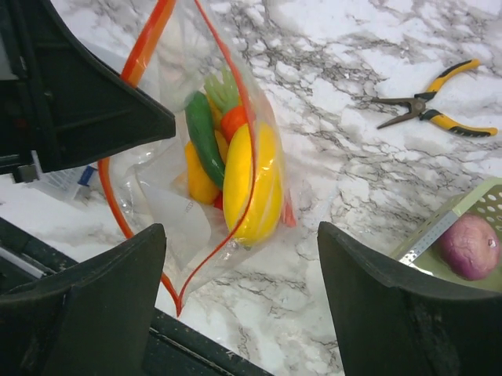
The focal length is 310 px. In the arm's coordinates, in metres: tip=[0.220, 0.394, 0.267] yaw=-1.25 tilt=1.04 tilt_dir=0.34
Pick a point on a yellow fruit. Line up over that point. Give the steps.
Yellow fruit: pixel (260, 221)
Going straight down, the gripper lands at: (250, 235)
Error right in the picture ≈ 0.009 m
Error up in the picture ≈ 0.011 m
Picture right, in the arm's axes = (cos(yaw), sin(yaw)) = (cos(-1.25), sin(-1.25)) = (0.315, -0.949)
Picture up, in the arm's axes = (-sin(yaw), cos(yaw)) = (0.949, 0.315)
Move = error right · picture right + error up · picture up = 0.009 · (0.315, -0.949) + 0.011 · (0.949, 0.315) = (0.013, -0.005) m
Goal = tip + move = (0.220, 0.394) + (0.013, -0.005) = (0.233, 0.389) m
Length of the move = √(0.013² + (-0.005)²) = 0.014 m
Lined up before moving (within 0.02 m)? 0.014 < 0.02, so yes
